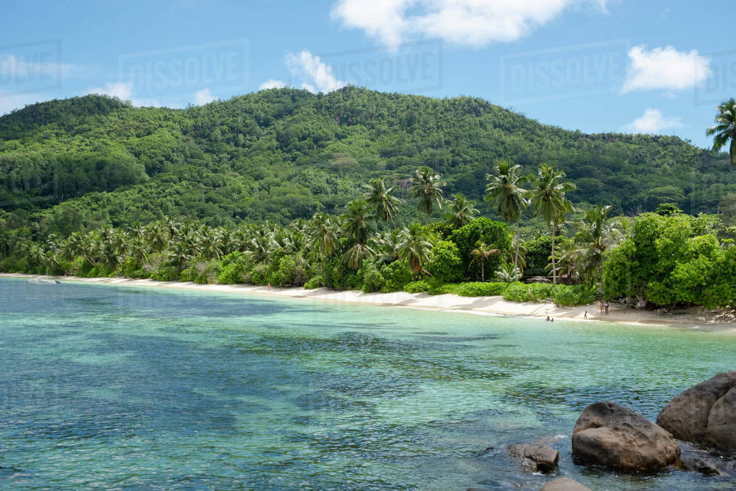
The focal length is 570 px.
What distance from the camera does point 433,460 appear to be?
51.4 ft

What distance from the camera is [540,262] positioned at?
3076 inches

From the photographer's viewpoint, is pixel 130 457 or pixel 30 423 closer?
pixel 130 457

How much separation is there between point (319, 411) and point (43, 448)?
347 inches

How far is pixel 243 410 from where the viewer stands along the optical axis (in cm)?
2103

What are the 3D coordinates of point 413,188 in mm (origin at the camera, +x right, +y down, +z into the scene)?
(6184, -7678, 77625)

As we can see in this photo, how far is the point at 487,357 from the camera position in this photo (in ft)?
108

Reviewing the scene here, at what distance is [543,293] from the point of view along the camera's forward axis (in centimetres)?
5972

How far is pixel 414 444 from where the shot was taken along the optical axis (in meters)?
17.2

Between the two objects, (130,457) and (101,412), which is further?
(101,412)

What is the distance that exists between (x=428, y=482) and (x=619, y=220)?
61.1m

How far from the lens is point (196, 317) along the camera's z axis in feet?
185

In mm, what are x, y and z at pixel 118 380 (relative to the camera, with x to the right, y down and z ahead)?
(-11663, 6282, 26766)

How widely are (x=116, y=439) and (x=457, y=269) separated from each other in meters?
57.1

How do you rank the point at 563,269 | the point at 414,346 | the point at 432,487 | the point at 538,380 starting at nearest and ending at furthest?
the point at 432,487
the point at 538,380
the point at 414,346
the point at 563,269

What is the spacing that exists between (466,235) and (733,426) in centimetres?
5553

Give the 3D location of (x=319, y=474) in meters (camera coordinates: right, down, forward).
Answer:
(-1.24, 5.82, 14.56)

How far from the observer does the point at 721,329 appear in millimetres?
43250

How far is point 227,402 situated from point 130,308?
49.3 meters

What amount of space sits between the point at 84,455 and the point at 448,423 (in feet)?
36.8

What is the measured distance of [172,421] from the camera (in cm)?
1972

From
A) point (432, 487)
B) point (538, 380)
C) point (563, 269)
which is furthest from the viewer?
point (563, 269)

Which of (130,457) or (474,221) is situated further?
(474,221)
